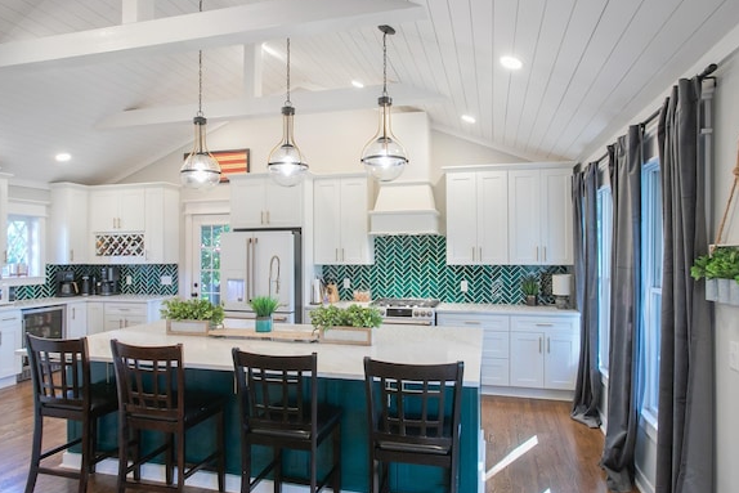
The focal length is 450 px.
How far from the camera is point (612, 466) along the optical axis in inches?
117

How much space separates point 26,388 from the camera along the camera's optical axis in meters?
5.16

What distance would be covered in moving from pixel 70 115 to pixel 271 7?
3.62 meters

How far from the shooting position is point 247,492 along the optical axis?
238cm

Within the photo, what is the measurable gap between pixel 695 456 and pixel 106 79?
19.2 feet

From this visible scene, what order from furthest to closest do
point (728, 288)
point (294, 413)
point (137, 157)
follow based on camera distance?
point (137, 157) > point (294, 413) > point (728, 288)

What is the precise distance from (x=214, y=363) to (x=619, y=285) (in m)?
2.65

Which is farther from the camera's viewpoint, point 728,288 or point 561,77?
point 561,77

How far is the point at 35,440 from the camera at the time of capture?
8.95 ft

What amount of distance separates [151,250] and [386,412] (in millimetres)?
5213

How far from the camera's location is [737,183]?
1.81 metres

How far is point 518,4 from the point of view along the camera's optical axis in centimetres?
226

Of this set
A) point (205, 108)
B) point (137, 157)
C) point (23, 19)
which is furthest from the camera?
point (137, 157)

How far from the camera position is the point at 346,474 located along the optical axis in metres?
2.72

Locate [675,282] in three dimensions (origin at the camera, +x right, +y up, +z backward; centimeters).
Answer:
(147, -17, -213)

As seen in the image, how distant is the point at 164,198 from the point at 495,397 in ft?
16.5

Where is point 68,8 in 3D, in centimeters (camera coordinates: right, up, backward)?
(-261, 207, -391)

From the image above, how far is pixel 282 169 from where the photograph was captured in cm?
317

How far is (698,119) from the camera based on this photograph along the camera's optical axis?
2.04m

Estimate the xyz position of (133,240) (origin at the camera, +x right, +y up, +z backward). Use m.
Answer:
(-3.39, 0.09, -6.47)

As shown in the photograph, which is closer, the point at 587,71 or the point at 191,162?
the point at 587,71

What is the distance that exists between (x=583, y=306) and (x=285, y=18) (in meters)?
3.57

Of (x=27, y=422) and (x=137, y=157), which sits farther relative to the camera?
(x=137, y=157)
